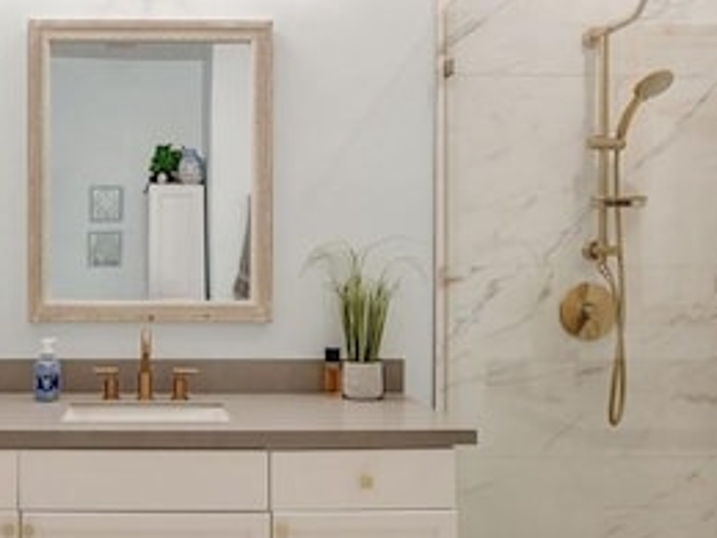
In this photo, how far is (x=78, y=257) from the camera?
2731 mm

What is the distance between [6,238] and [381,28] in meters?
1.23

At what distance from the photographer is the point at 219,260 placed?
2810mm

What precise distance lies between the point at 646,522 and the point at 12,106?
1.91 metres

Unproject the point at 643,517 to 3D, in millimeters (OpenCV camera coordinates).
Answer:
(555, 499, 2144)

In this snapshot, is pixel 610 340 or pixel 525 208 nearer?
pixel 610 340

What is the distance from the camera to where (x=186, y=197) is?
2.77 m

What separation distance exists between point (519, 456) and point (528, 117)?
32.9 inches

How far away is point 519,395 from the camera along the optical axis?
8.59 feet

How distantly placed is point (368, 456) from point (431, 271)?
813mm

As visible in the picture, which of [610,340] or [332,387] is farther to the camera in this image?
[332,387]

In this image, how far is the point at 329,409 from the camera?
101 inches

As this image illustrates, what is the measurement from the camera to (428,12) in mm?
2967

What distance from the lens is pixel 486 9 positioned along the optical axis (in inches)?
110

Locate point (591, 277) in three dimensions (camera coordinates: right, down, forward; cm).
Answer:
(47, 2, 224)

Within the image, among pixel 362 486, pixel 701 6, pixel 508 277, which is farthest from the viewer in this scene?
pixel 508 277

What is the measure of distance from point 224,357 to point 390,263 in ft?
1.78

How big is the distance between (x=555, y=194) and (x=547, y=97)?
225mm

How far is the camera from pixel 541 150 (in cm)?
251

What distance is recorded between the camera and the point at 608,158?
2226 mm

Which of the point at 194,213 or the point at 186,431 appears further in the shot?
the point at 194,213

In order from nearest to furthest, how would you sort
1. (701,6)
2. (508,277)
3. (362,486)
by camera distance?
1. (701,6)
2. (362,486)
3. (508,277)

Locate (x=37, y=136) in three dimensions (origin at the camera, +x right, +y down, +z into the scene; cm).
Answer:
(-90, -37, 270)
